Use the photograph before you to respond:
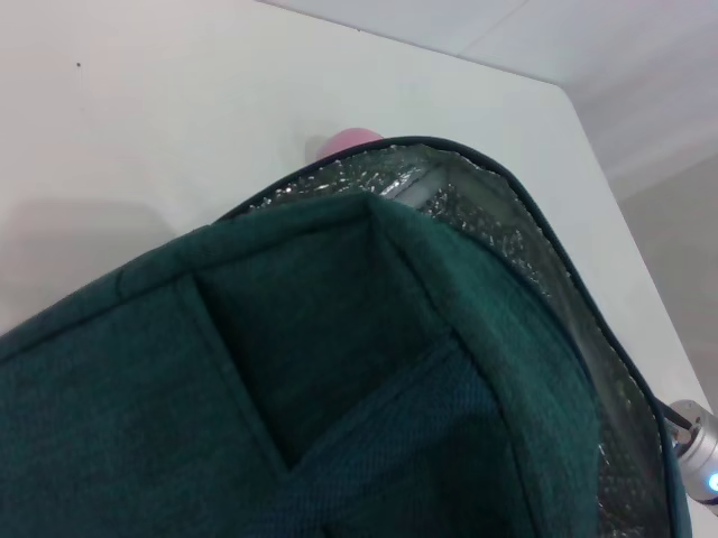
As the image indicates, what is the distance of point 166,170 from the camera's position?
37.1 centimetres

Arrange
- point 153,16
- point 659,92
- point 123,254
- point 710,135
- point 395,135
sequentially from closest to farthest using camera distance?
1. point 123,254
2. point 153,16
3. point 395,135
4. point 659,92
5. point 710,135

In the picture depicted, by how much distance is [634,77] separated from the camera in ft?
2.85

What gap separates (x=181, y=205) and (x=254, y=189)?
0.06 m

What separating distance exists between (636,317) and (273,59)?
1.571 ft

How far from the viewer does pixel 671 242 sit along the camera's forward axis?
55.49 inches

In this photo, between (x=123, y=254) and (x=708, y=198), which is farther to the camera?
(x=708, y=198)

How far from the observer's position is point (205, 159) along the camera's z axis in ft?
1.29

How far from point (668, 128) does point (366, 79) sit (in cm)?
76.8

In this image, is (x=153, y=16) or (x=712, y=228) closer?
(x=153, y=16)

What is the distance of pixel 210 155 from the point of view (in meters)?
0.40

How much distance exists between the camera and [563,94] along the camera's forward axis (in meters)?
0.84

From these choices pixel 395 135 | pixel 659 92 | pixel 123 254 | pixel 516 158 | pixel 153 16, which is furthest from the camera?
pixel 659 92

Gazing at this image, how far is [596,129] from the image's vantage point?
3.342 feet

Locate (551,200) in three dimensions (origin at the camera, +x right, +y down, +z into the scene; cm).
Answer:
(20.4, -7.4, 69.9)

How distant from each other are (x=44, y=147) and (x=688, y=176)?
135.7cm

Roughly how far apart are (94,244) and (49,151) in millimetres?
50

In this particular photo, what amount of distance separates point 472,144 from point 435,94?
5.6cm

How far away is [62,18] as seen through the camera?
1.194 ft

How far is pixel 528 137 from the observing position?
721 millimetres

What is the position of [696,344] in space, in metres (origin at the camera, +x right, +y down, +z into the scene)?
(0.676, 0.142, 1.354)

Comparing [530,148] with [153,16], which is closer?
[153,16]

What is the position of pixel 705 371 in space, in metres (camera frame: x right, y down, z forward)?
(0.684, 0.192, 1.336)
